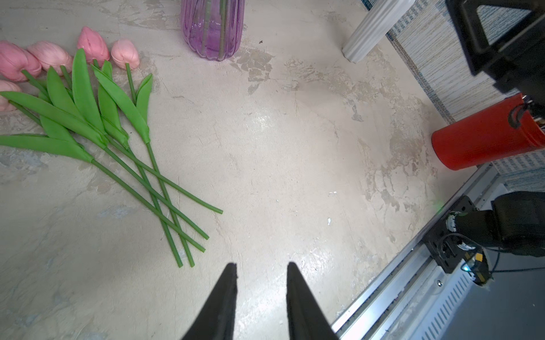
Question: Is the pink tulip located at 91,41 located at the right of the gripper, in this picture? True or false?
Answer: false

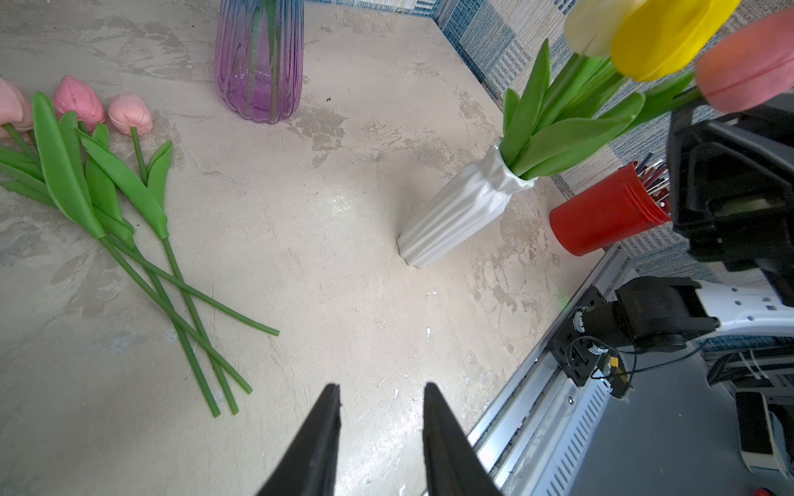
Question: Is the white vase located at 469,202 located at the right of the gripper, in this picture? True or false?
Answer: true

